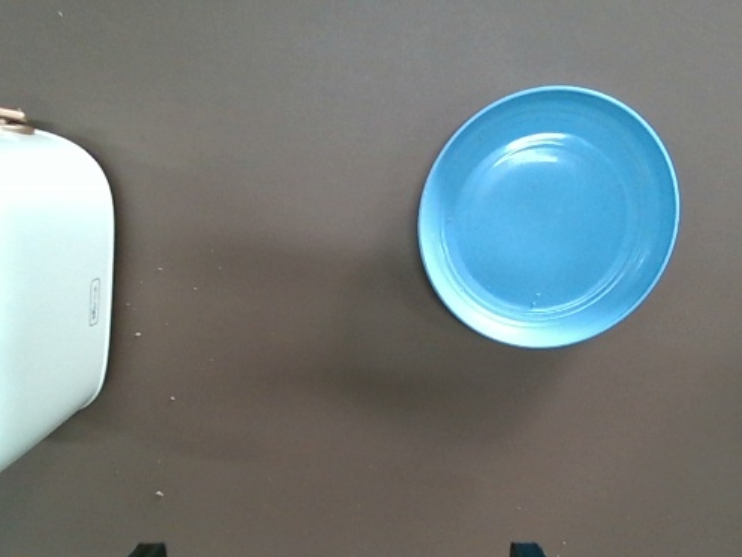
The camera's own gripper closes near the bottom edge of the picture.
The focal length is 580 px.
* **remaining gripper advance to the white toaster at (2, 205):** 17.4 centimeters
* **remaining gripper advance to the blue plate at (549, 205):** 30.5 centimeters
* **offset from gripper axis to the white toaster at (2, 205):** 20.4 centimeters to the left / 12.1 centimeters up
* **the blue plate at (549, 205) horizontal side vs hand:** right
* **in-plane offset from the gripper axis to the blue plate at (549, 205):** 14.5 centimeters to the right / 13.8 centimeters up
